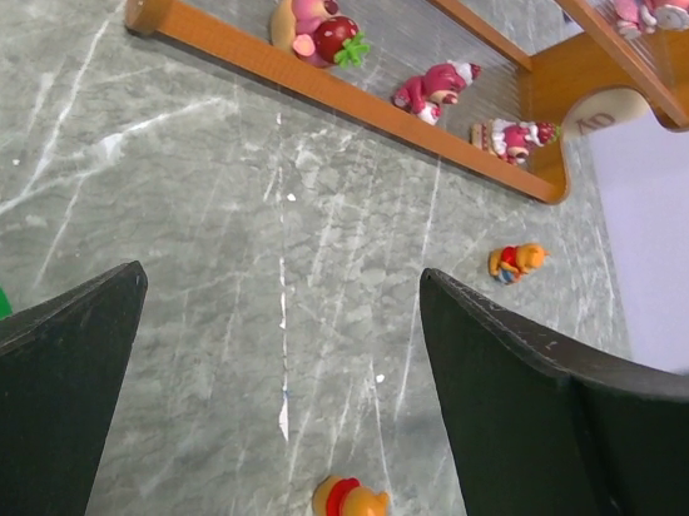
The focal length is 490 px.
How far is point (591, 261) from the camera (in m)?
0.645
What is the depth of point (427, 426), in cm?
36.8
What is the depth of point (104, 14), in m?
0.274
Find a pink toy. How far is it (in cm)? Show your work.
Position in the image: (435, 89)
Edge pixels: (426, 74), (454, 103)
Apparent span = √((454 - 426)² + (103 - 74)²) = 40 px
Real span ≈ 3.4 cm
Depth = focal length · real span / apparent span = 490 · 3.4 / 40 = 41.6 cm
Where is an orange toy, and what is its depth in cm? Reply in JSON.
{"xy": [341, 496], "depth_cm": 27.6}
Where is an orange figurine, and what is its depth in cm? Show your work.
Position in the image: (510, 262)
Edge pixels: (490, 270), (549, 252)
Apparent span = √((549 - 490)² + (270 - 252)²) = 62 px
Real span ≈ 5.4 cm
Depth = focal length · real span / apparent span = 490 · 5.4 / 62 = 42.7 cm
